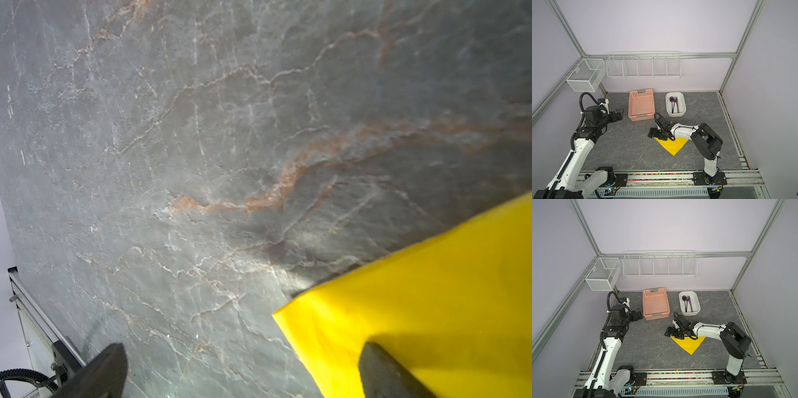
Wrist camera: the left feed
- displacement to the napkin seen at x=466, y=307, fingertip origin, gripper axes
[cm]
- right: 6.5 centimeters, up: 3.2 centimeters, back: 0.9 centimeters
